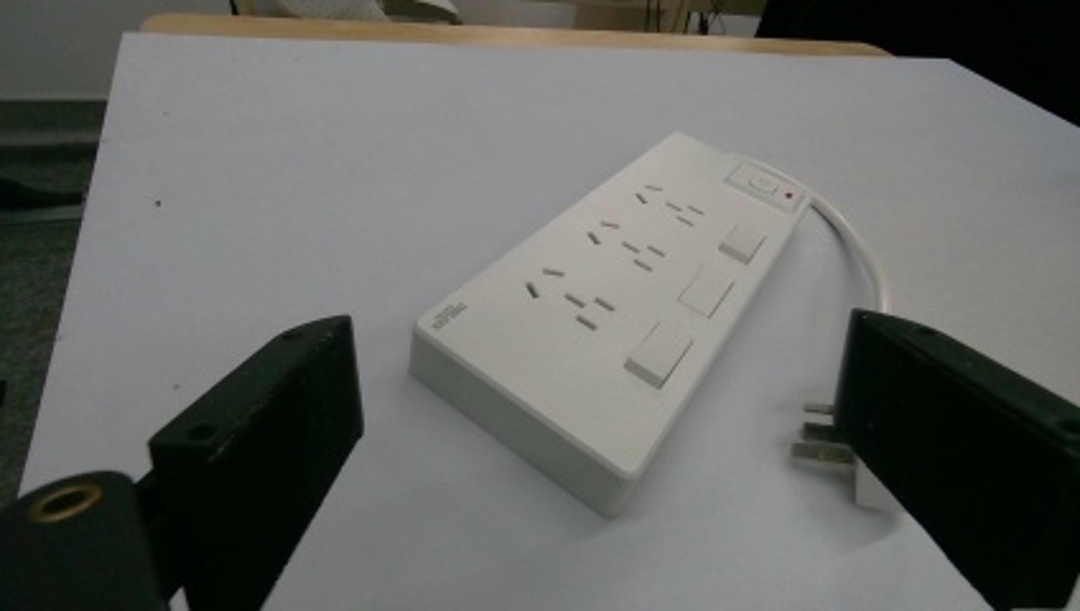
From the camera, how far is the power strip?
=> 20.4 centimeters
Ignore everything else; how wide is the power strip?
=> 8.5 centimeters
